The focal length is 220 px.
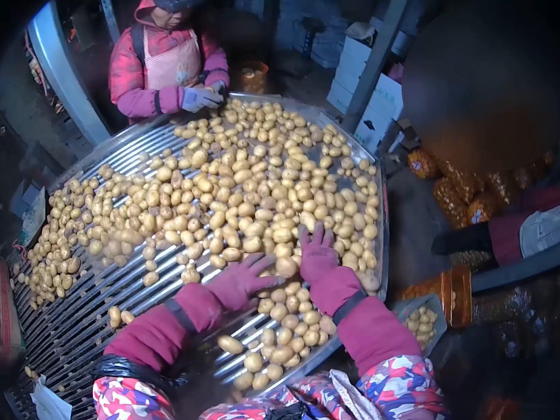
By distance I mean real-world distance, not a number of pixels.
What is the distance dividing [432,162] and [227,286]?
5.933 ft

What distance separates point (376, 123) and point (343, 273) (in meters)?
1.379

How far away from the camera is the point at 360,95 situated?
124.8cm

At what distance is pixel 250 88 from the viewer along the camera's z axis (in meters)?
1.113

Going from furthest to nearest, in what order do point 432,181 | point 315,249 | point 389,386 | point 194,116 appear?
point 432,181, point 194,116, point 315,249, point 389,386

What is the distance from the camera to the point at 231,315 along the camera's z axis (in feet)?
1.557

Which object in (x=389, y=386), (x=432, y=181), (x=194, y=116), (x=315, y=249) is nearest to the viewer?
(x=389, y=386)

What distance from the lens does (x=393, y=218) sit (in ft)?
4.998

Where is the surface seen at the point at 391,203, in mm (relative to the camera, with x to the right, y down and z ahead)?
(910, -72, 1597)

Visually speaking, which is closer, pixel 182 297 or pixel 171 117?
pixel 182 297

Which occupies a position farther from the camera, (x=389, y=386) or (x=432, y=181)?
(x=432, y=181)

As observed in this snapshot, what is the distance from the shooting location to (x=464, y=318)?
2.129 feet

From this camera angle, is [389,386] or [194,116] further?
[194,116]

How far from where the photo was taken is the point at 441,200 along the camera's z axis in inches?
56.39

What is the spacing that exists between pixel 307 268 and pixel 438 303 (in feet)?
2.075

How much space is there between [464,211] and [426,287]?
35.76 inches

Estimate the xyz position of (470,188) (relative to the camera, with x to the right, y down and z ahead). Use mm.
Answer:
(1390, -209, 1112)

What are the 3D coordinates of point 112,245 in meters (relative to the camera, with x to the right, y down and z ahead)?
(-0.441, 0.078, 0.435)

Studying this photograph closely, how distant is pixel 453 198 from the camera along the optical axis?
1.336 m

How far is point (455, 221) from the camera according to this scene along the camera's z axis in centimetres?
134.0

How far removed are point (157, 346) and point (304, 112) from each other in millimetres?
921

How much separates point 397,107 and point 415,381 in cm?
147.2

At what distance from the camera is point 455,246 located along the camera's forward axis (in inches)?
47.47
